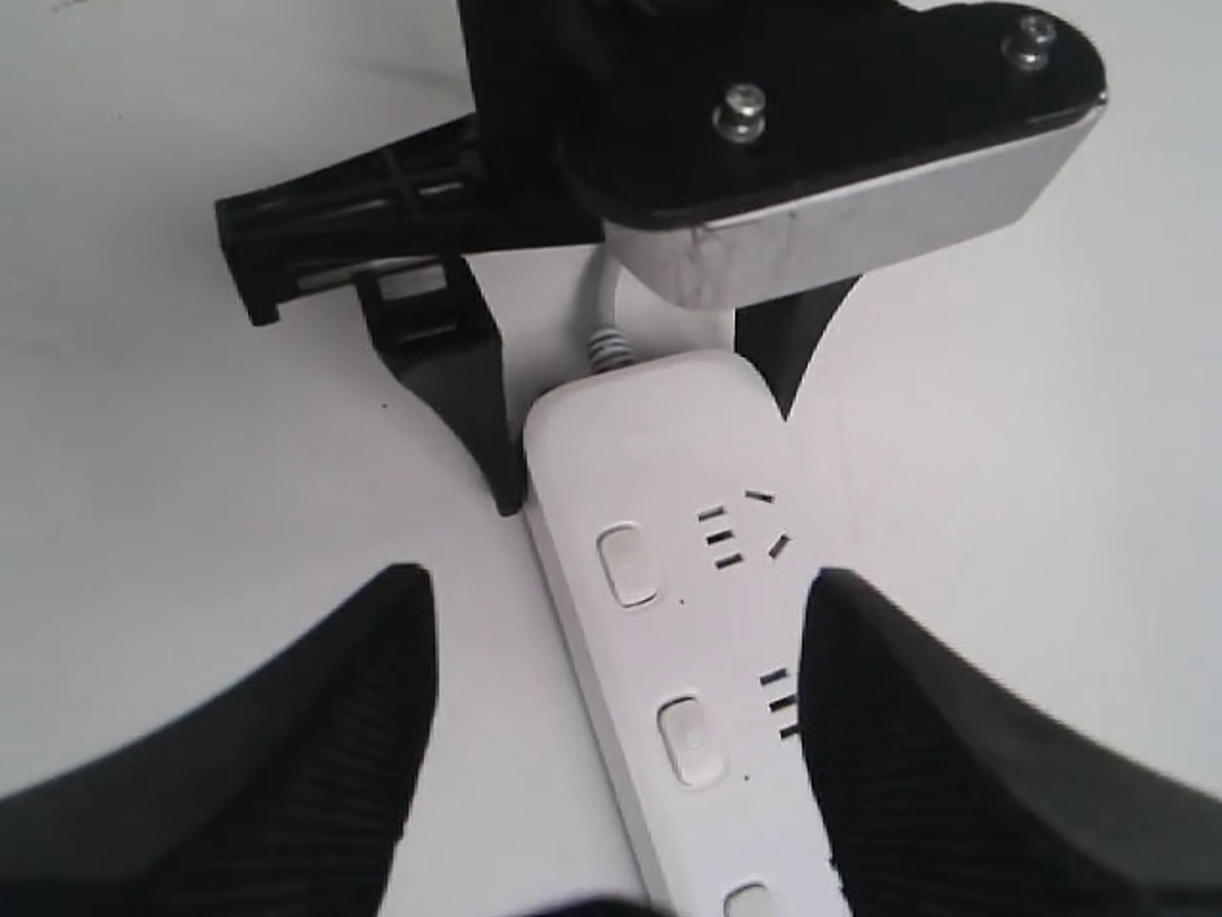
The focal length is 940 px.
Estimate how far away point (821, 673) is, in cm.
11.0
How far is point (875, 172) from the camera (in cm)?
12.2
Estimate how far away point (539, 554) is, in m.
0.252
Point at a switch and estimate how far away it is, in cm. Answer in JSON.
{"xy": [692, 740], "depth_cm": 21.8}
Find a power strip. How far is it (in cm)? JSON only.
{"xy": [648, 461], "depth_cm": 23.8}
